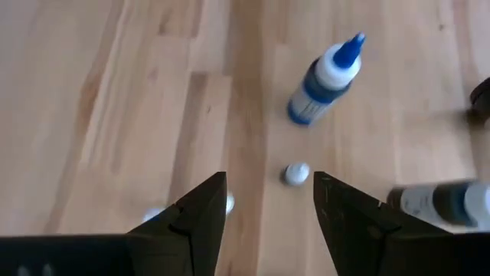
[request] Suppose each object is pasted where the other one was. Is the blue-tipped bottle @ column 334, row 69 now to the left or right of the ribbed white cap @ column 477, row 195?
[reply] right
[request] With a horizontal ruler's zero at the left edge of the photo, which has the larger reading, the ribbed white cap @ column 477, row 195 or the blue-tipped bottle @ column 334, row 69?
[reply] the ribbed white cap
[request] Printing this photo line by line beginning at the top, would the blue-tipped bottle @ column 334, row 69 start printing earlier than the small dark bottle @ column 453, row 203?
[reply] yes
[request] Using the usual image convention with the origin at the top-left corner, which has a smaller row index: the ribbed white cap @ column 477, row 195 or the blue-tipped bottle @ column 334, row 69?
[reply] the blue-tipped bottle
